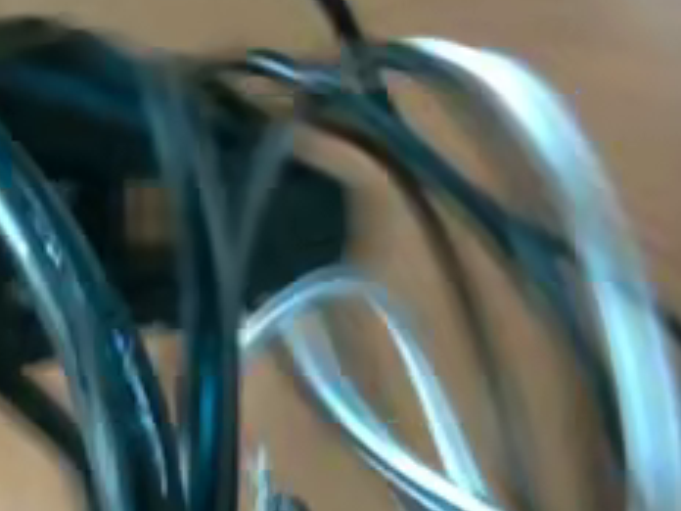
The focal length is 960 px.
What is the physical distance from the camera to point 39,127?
0.175 meters

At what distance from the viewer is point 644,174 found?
524 mm

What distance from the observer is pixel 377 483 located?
1.569ft

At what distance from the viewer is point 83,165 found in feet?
0.593

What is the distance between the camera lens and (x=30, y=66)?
183mm

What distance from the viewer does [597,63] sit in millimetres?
634

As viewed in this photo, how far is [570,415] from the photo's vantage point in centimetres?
44.3

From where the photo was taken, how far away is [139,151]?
0.180 m

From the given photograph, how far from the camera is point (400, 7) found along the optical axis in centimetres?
92.2
